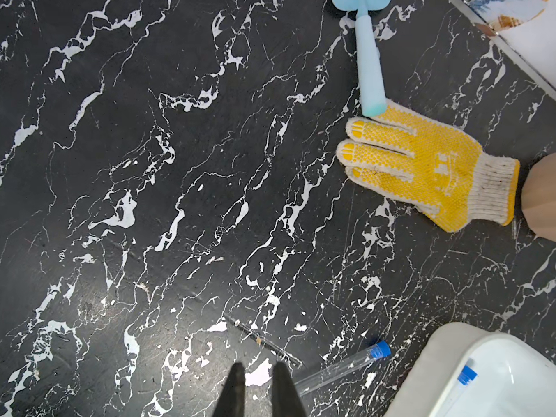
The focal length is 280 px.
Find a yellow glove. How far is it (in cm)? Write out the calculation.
Pixel: (429, 167)
Edges: (347, 124), (513, 212)
Size in the image = √((513 - 347)² + (212 - 124)²) = 188 px
Physical size ≈ 23.6 cm
Depth = focal length × physical size / size in the image = 280 × 23.6 / 188 = 35.1 cm
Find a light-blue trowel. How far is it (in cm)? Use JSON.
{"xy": [363, 0], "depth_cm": 30.6}
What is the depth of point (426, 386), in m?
0.314
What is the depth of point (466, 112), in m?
0.342
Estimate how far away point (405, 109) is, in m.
0.325
